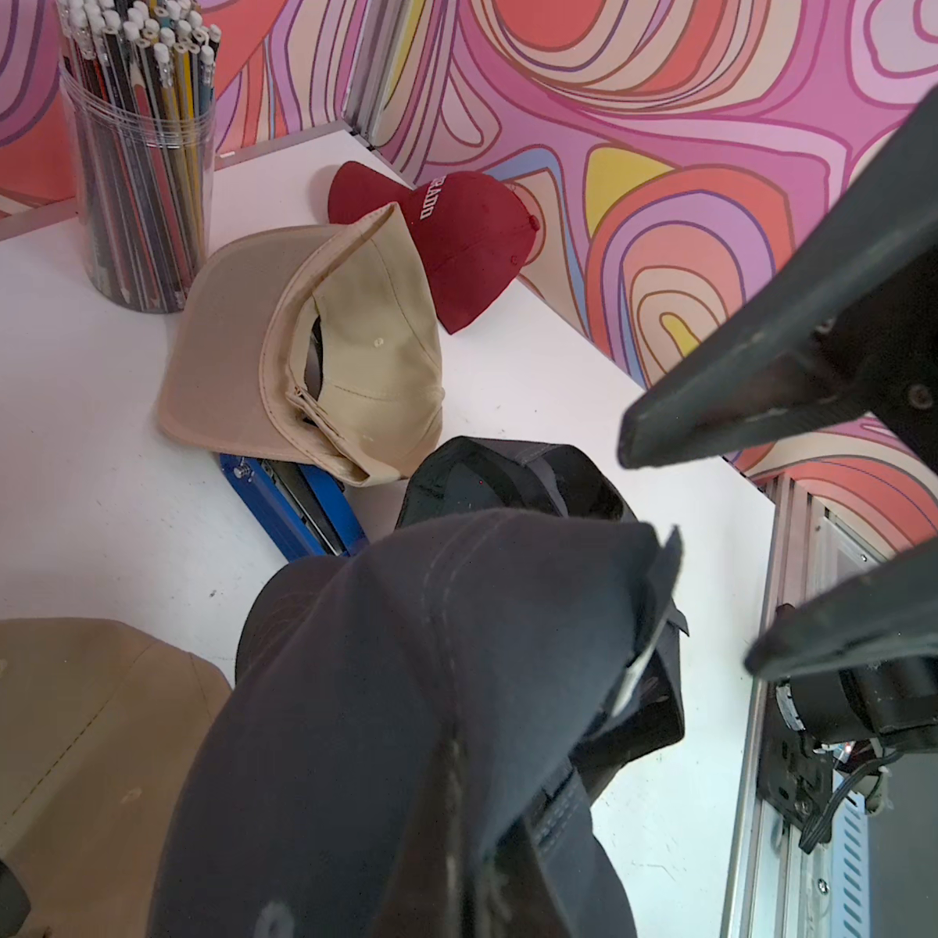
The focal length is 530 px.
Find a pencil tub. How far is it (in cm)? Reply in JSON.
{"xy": [141, 148], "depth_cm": 31.9}
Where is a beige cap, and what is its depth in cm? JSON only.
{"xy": [345, 275], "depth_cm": 40.0}
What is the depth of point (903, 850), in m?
0.460
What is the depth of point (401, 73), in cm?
67.5
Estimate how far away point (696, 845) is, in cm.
38.5
